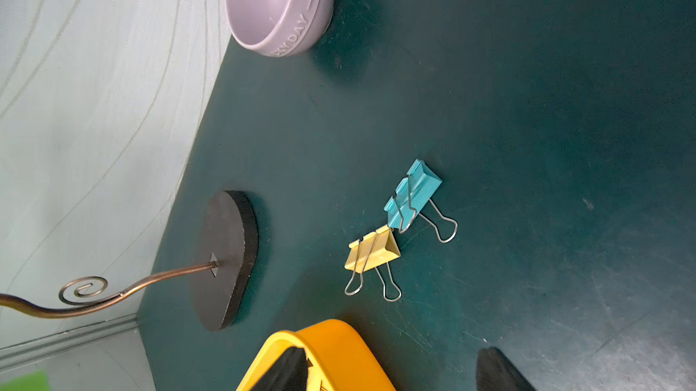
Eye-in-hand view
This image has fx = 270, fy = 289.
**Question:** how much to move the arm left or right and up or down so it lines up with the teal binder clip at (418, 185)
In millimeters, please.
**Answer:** right 27 / up 11

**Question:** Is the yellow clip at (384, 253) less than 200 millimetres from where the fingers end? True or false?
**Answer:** true

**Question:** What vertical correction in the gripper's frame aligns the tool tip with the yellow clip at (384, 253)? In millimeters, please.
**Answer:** down 42

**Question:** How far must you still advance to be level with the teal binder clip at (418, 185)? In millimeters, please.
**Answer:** 137

